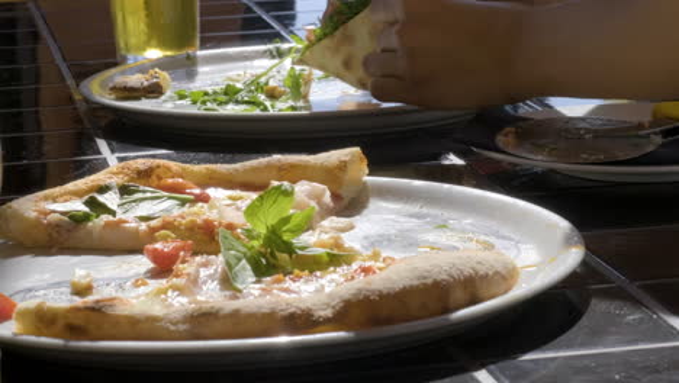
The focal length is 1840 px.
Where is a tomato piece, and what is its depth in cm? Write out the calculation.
Position in the image: (183, 189)
Edge pixels: (160, 182), (209, 196)
Size in the image = √((209 − 160)² + (196 − 182)²) = 51 px
Actual size ≈ 3.2 cm
Distance = focal length × actual size ÷ size in the image = 1840 × 3.2 ÷ 51 = 115.5 cm
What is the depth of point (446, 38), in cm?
143.3
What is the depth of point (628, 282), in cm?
100.5
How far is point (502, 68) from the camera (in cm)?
140.7
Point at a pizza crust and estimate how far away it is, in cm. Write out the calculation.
Position in the image: (289, 316)
Edge pixels: (19, 330), (515, 282)
Size in the image = √((515 − 19)² + (330 − 282)²) = 498 px
Actual size ≈ 24.7 cm
Distance = focal length × actual size ÷ size in the image = 1840 × 24.7 ÷ 498 = 91.3 cm
